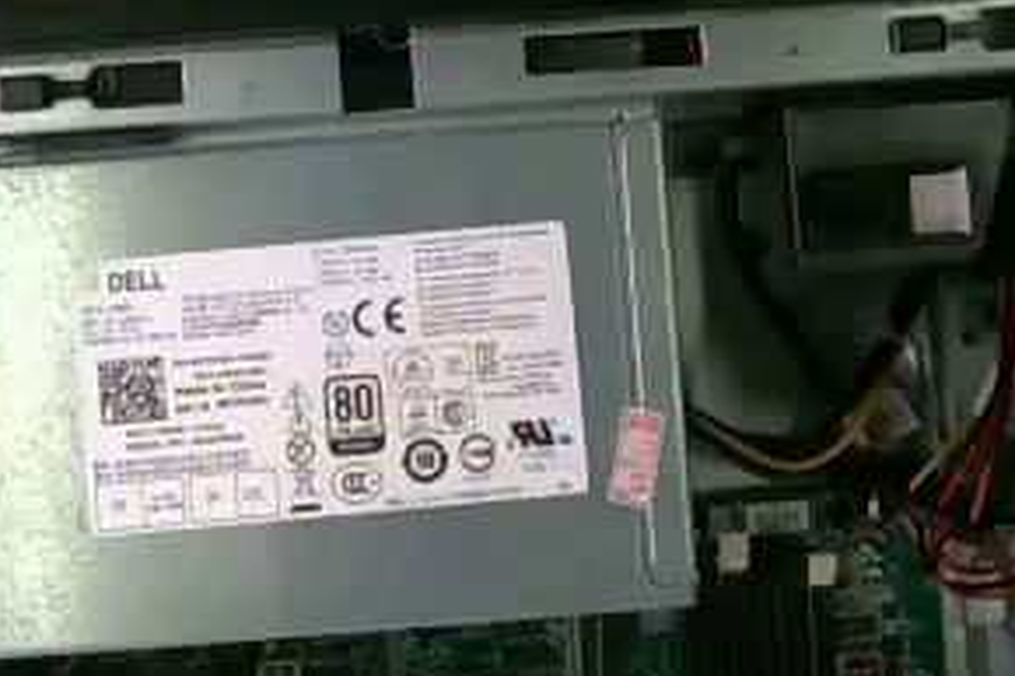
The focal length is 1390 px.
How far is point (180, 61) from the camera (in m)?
0.207
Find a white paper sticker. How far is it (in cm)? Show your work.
Location: (341, 376)
Edge pixels: (82, 401), (577, 357)
Size in pixels = √((577 - 82)² + (401 - 357)²) = 497 px
True size ≈ 7.7 cm
Depth = focal length × true size / size in pixels = 1390 × 7.7 / 497 = 21.5 cm
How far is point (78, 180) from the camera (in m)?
0.215
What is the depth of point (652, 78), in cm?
20.9
